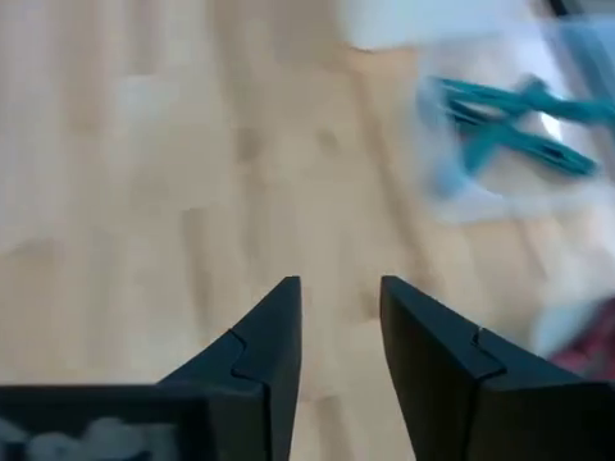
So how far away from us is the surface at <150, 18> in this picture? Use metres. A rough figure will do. 0.37
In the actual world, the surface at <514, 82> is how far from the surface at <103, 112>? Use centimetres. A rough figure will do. 37
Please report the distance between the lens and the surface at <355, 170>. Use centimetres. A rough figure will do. 35
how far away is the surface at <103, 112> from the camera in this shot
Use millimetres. 333
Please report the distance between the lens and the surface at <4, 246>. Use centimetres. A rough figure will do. 29
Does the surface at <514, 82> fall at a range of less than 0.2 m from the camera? No.
